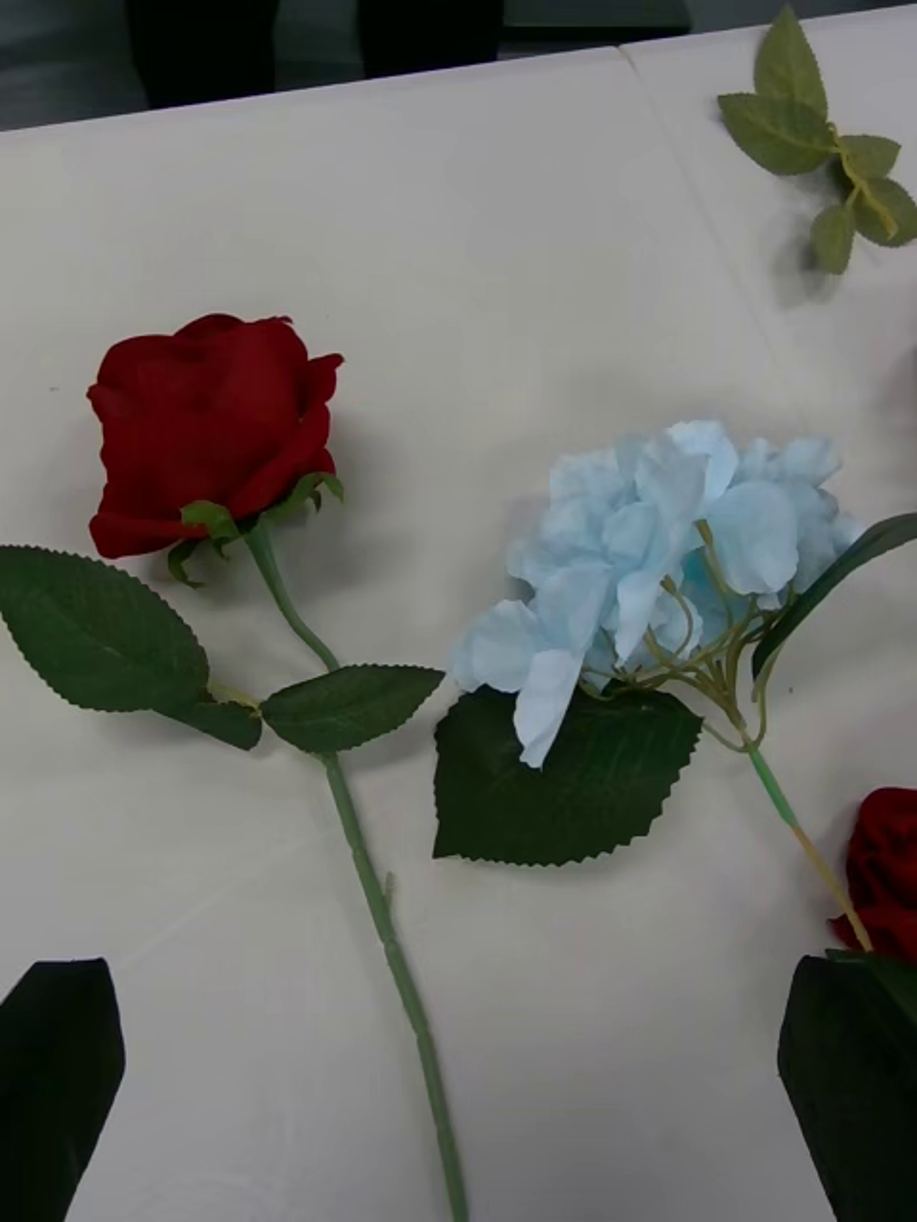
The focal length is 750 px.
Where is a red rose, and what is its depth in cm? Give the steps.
Position in the image: (239, 417)
Opposite edges: (104, 437), (328, 433)
Apparent span = √((328 − 104)² + (437 − 433)²) = 224 px
Physical span ≈ 6.3 cm
Distance = focal length × physical span / apparent span = 750 × 6.3 / 224 = 21.1 cm
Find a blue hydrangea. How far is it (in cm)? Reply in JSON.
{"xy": [616, 554], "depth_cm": 23.2}
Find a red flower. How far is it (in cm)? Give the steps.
Position in the image: (883, 846)
Opposite edges: (881, 789), (881, 953)
Apparent span = 953 − 789 = 164 px
Physical span ≈ 6.4 cm
Distance = focal length × physical span / apparent span = 750 × 6.4 / 164 = 29.3 cm
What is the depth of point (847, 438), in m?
0.355
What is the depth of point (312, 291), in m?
0.305
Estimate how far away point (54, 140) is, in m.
0.291
